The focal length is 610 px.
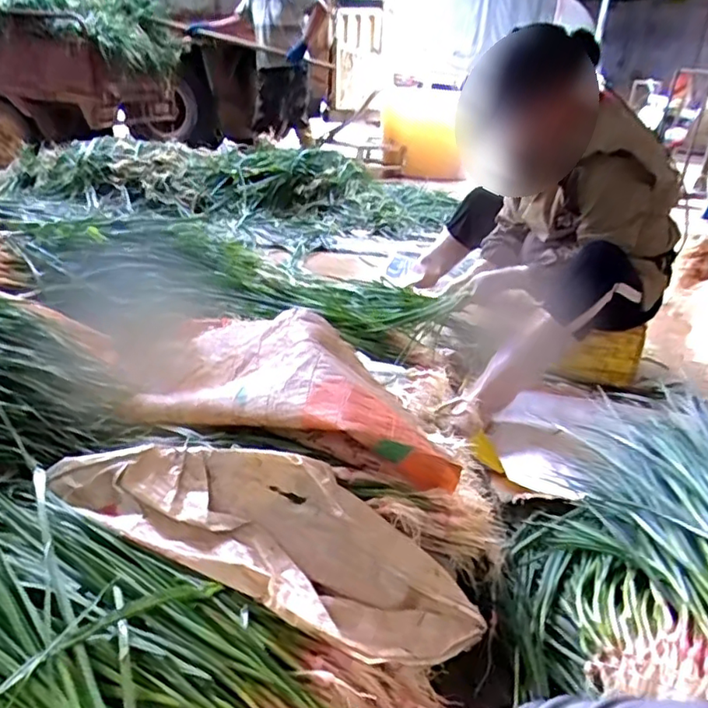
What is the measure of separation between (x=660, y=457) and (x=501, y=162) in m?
1.434

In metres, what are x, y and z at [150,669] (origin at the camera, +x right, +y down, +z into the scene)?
(-0.164, 0.255, 0.492)

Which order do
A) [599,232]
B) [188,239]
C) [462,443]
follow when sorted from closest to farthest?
[462,443]
[599,232]
[188,239]

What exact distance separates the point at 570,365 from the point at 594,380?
101mm

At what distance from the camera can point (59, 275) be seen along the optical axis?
1.565 meters

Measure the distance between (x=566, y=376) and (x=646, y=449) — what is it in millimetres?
934

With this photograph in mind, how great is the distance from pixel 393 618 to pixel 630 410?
608 millimetres

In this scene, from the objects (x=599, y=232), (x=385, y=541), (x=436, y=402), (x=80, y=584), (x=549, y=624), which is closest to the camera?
(x=80, y=584)

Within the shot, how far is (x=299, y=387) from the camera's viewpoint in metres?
0.763

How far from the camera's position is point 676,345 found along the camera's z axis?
7.867 feet

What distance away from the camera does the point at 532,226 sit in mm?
1714

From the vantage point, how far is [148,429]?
35.60 inches

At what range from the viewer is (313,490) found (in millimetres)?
694

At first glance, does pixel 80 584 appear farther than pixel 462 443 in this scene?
No

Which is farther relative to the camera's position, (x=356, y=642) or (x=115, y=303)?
(x=115, y=303)

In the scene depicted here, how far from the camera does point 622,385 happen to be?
1810 mm

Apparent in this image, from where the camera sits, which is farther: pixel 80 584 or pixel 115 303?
pixel 115 303

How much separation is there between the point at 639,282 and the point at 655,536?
1.065 m

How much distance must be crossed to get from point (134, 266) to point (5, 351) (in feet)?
2.777

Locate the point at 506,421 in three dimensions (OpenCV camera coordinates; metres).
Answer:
(0.369, 0.163, 1.475)

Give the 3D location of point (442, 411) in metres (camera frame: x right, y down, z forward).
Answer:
(0.158, 0.103, 1.086)

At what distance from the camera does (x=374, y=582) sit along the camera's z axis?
66.9 centimetres

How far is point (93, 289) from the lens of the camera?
5.160ft
